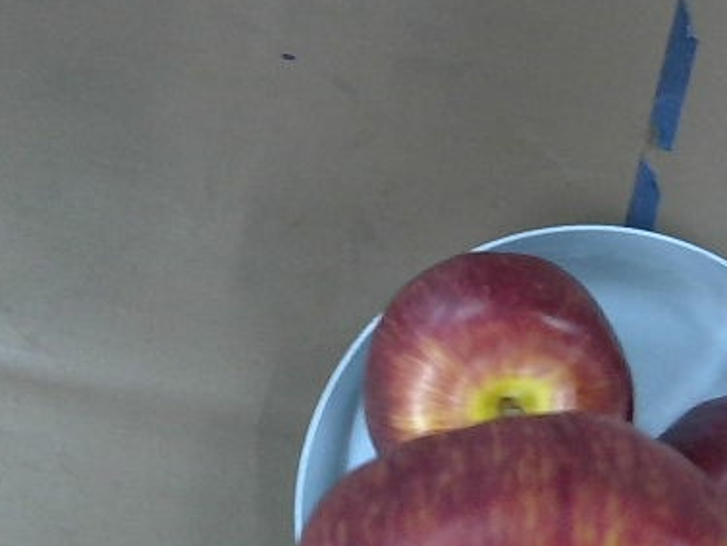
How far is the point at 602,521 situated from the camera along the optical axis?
0.107 metres

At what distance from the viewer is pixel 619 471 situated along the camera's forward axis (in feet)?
0.371

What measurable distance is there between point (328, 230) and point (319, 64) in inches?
2.16

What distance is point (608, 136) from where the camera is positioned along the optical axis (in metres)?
0.293

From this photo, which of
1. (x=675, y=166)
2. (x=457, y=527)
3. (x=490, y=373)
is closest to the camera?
(x=457, y=527)

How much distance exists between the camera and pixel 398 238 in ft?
0.980

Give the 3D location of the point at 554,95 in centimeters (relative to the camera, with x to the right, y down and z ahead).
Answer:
(6.4, -5.9, 29.4)

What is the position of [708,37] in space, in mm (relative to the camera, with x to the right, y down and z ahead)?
(116, -79, 290)

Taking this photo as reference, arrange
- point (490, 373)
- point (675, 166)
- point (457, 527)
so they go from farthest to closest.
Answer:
point (675, 166) → point (490, 373) → point (457, 527)

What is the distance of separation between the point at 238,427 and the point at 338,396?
4.0 centimetres

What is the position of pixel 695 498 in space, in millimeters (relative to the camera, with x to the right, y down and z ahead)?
(43, 29, 112)

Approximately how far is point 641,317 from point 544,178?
56 millimetres

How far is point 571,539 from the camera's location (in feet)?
0.349

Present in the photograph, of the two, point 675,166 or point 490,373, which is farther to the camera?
point 675,166

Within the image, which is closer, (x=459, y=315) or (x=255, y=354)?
(x=459, y=315)

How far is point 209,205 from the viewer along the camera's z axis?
0.302m

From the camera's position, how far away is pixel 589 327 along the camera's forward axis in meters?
0.230

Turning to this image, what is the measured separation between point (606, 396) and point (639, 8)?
0.457 ft

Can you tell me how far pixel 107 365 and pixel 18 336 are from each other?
1.20 inches

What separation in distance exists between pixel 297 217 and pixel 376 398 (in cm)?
8.4

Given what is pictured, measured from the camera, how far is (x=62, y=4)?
30.2 cm

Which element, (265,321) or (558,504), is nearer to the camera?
(558,504)

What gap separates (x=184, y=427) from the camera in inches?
12.00
